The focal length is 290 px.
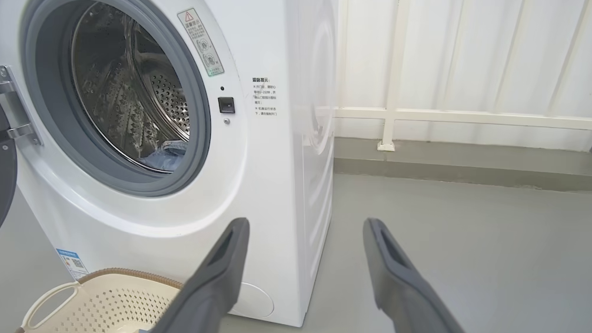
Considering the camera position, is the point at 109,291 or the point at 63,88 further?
the point at 109,291

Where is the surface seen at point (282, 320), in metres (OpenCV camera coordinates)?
(-0.025, 0.295, 0.541)

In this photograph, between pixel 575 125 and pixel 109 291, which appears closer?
pixel 109 291

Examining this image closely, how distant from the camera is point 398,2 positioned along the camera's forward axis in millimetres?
936

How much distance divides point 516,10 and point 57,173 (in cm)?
129.1

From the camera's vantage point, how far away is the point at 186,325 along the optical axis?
5.7 centimetres

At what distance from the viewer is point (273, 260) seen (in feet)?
1.536

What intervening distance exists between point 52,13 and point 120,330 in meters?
0.576

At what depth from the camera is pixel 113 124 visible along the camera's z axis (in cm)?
59.1

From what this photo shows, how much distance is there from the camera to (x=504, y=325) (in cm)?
53.9

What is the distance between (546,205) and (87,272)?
4.203 feet

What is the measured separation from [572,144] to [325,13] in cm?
118.2

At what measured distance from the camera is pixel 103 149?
1.777 feet

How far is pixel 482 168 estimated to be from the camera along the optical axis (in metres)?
0.990

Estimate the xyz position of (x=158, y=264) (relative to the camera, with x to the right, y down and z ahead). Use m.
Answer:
(-0.264, 0.189, 0.546)

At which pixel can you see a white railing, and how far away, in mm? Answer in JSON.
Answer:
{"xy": [479, 118], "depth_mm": 1001}

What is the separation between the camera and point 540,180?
3.138ft

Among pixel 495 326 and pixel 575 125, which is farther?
pixel 575 125
